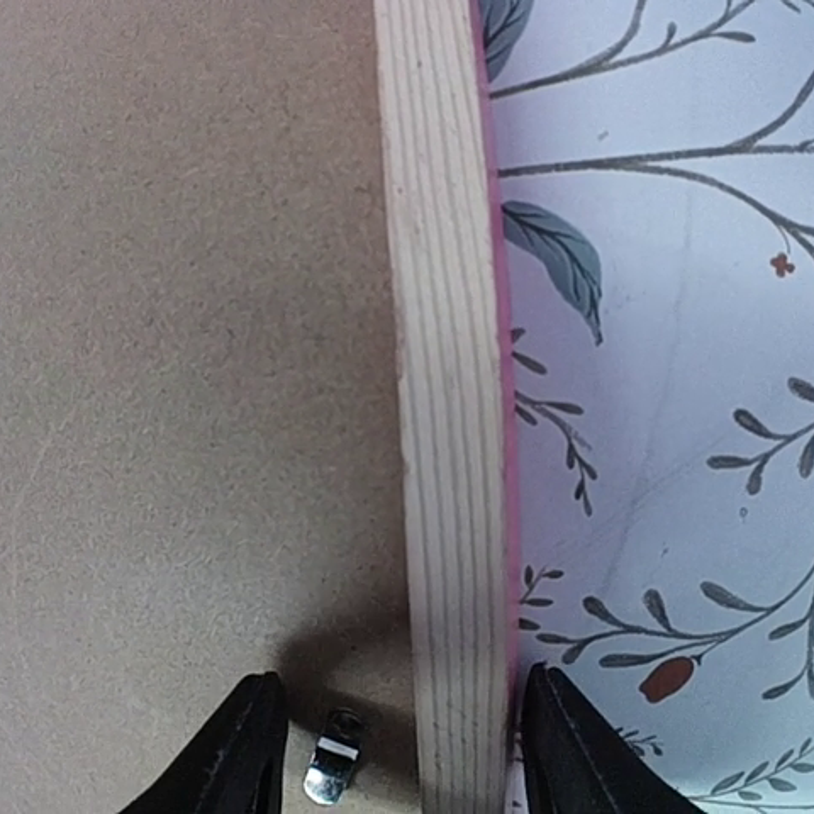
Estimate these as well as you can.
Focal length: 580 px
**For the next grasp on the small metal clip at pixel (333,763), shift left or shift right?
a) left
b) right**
a

